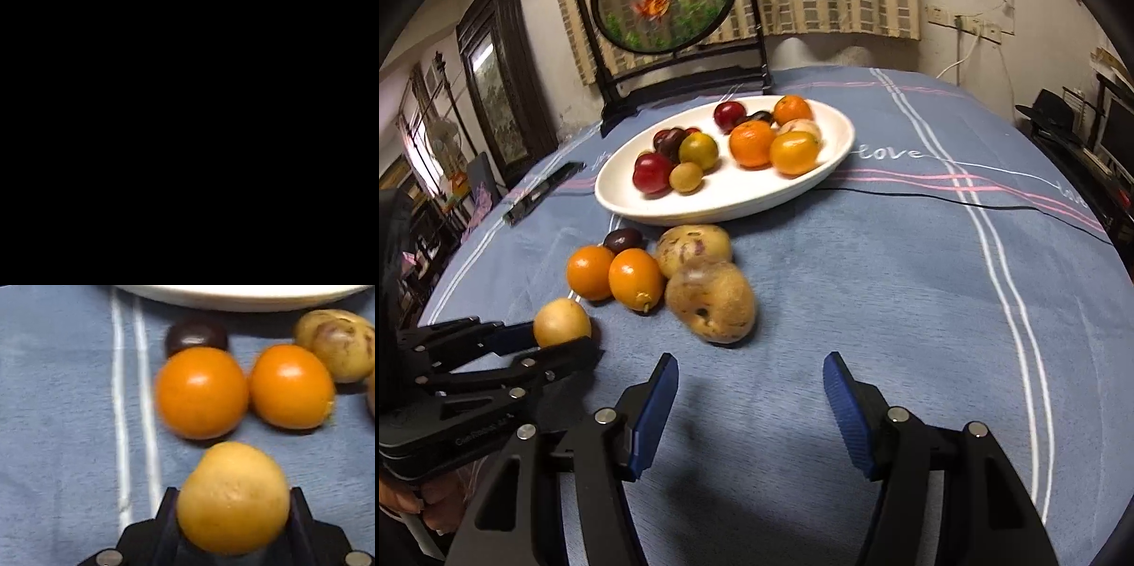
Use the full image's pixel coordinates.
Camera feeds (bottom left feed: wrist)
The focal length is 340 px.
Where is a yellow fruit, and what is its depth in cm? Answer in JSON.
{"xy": [232, 498], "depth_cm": 9.8}
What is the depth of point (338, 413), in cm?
15.8
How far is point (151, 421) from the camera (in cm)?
14.8
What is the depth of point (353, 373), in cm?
14.6
